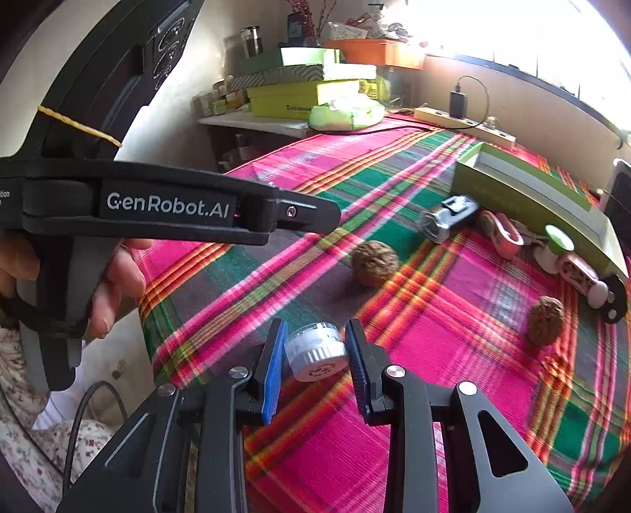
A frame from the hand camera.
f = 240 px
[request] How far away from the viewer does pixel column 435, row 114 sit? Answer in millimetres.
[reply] 441 mm
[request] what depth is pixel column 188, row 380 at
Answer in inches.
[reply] 4.6 in
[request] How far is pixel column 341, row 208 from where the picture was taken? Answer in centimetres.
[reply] 21.7 cm
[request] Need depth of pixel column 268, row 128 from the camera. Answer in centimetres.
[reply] 50.5 cm
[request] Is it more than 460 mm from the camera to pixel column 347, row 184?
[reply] no
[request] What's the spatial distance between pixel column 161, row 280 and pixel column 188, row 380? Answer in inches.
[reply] 3.8 in
